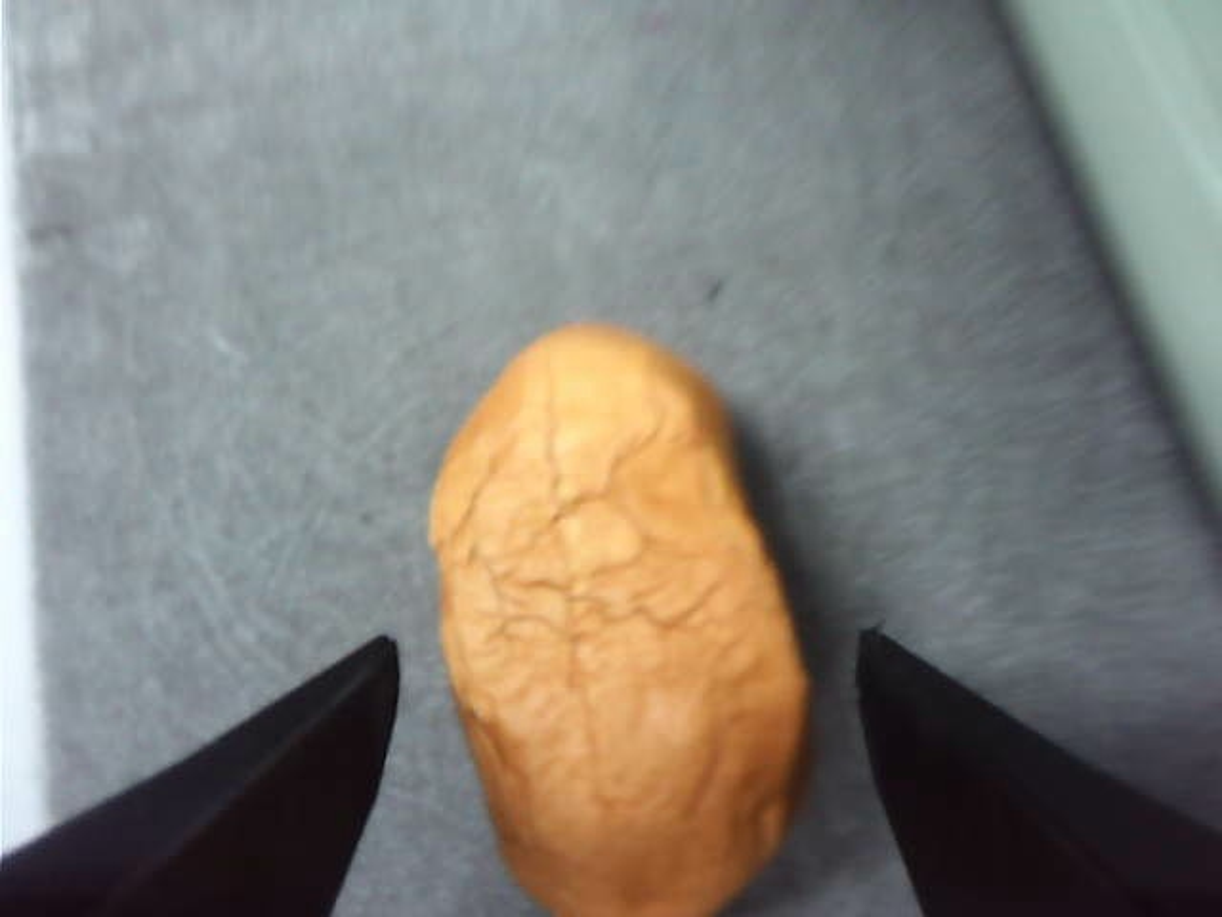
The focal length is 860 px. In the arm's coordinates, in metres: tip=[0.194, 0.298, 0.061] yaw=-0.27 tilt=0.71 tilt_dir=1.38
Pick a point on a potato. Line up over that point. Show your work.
Potato: at (611, 633)
Going straight down, the gripper lands at: (633, 662)
Offset right in the picture ≈ -0.003 m
Offset up in the picture ≈ 0.003 m
Picture right, in the arm's axes = (cos(yaw), sin(yaw)) = (cos(-0.27), sin(-0.27)) = (0.964, -0.267)
Picture up, in the arm's axes = (-sin(yaw), cos(yaw)) = (0.267, 0.964)
Move = offset right × picture right + offset up × picture up = -0.003 × (0.964, -0.267) + 0.003 × (0.267, 0.964) = (-0.002, 0.004) m
New position = tip + move = (0.194, 0.298) + (-0.002, 0.004) = (0.192, 0.302) m
Length of the move = √((-0.002)² + 0.004²) = 0.004 m
Lined up already (within 0.02 m)? 0.004 < 0.02, so yes
